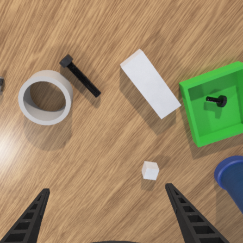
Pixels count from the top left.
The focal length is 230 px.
1. For this image, determine the depth of the bolt near (79, 75). Round it. Answer in a sentence.
I'd estimate 43 cm.
2. Find how much deeper point (202, 119) is than the block near (150, 84) in this image. Round it. Answer in a sentence.
It's 7 cm farther away.
3. What's the camera-distance offset of the cube near (150, 170) beyond point (232, 30)? Round it. Tell me briefly.
Roughly 8 cm.
4. which is nearer, point (110, 162) or point (220, 70)
Tell me briefly.
Looks like point (220, 70).
5. camera to the tray near (214, 115) distance pls
Round it. Tell me briefly.
Around 51 cm.
6. How far away from the viewer does point (79, 151) sit? Round it. Tell me briefly.
About 52 cm.
7. Find the distance between point (161, 65) and the camera. Round it. Tell me briefly.
46 cm.
8. How far into the scene is point (39, 169), counting from the camera? Round it. Answer in a sentence.
Point (39, 169) sits about 53 cm away.
